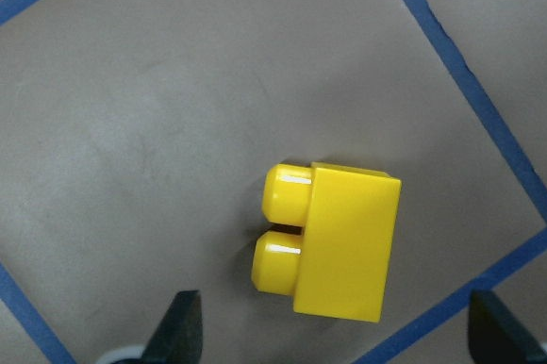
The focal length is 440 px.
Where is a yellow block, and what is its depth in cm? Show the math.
Position in the image: (332, 267)
Opposite edges: (313, 313), (336, 166)
Span in the image = √((336 − 313)² + (313 − 166)²) = 149 px
True span ≈ 6.3 cm
Distance from the camera = focal length × true span / span in the image = 440 × 6.3 / 149 = 18.6 cm
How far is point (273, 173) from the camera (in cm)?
19.1
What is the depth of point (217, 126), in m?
0.21
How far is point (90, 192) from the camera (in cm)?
20.8
